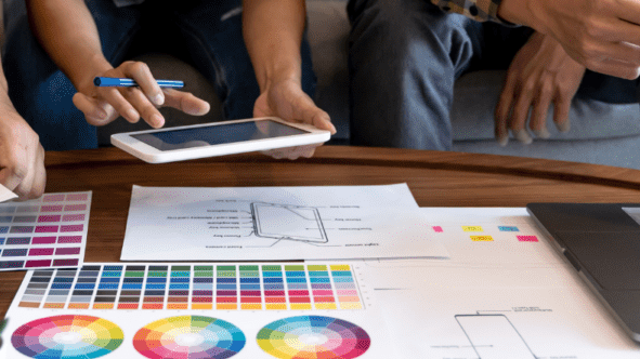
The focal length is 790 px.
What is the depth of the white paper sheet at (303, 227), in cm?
68.6
